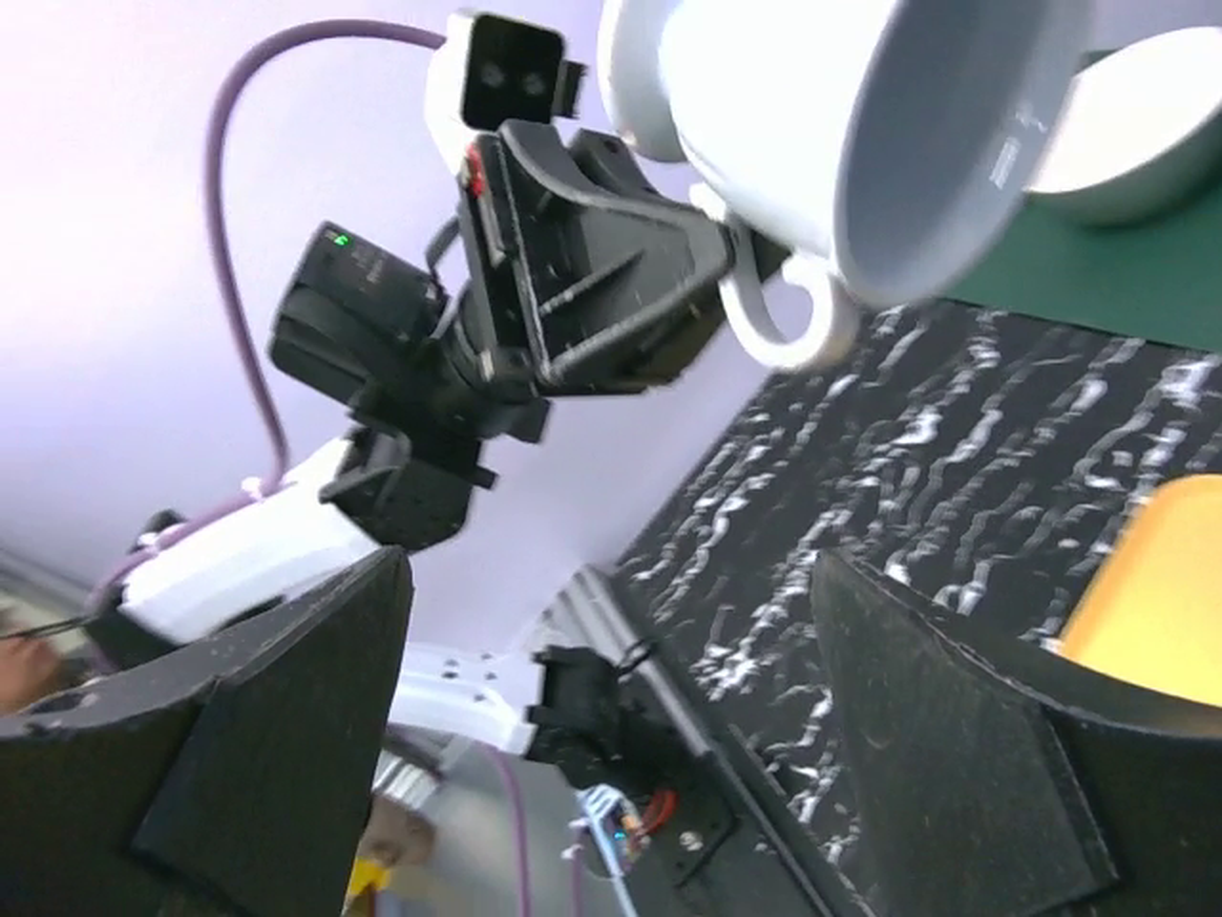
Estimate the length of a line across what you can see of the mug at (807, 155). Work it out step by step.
Physical size ≈ 9.6 cm
Edge pixels: (642, 155), (1041, 155)
Size in the image = 1041 - 642 = 399 px
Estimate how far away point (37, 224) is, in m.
0.610
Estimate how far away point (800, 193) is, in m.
0.151
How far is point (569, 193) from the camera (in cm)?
24.4
